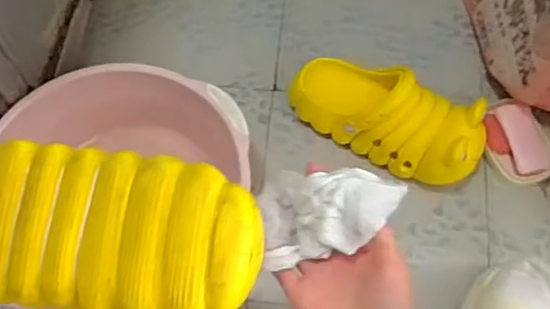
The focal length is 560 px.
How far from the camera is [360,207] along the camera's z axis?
391 mm

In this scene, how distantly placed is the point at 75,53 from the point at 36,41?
9.9cm

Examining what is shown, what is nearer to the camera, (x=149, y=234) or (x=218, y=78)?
(x=149, y=234)

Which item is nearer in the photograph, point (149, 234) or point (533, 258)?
point (149, 234)

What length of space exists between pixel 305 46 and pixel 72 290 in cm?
59.2

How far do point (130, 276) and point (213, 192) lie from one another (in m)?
0.07

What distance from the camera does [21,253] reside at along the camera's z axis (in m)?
0.36

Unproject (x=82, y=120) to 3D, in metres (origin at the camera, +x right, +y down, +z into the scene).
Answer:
(-0.227, -0.040, 0.663)

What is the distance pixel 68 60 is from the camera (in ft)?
2.51

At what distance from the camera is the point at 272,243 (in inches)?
16.28

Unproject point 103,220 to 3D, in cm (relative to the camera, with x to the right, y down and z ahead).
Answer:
(-10.3, 4.0, 34.1)

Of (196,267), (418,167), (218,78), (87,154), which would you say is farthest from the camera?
(218,78)

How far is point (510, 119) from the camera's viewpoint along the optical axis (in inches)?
31.50

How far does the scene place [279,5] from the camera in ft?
2.90

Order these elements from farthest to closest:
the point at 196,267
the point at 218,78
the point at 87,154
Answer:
the point at 218,78 > the point at 87,154 > the point at 196,267

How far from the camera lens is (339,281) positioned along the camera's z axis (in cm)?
41.2

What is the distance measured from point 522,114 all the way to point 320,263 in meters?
0.50

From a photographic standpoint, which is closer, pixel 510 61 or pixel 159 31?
pixel 510 61

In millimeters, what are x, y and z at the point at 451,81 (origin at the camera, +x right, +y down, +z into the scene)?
(261, -109, 835)

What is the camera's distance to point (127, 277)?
32.8cm

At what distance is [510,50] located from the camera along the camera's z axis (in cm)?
75.4

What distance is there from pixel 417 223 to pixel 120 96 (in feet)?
1.37

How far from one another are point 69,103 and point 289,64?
0.33 meters
